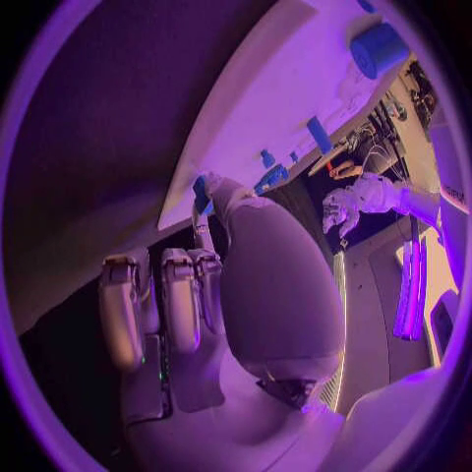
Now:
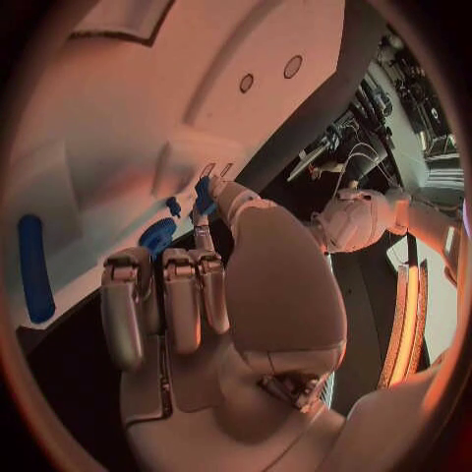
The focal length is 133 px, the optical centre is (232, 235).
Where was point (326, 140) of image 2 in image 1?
[346, 140]
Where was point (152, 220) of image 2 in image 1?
[280, 162]
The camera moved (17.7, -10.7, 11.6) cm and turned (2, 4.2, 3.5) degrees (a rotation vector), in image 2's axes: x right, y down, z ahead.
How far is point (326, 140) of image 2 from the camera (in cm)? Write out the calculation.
Same point in image 1: (346, 140)
Lens distortion: too large to triangulate
Depth ≈ 101.4 cm
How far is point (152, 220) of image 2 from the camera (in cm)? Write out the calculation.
Same point in image 1: (280, 162)
Lens distortion: too large to triangulate
Depth ≈ 15.3 cm
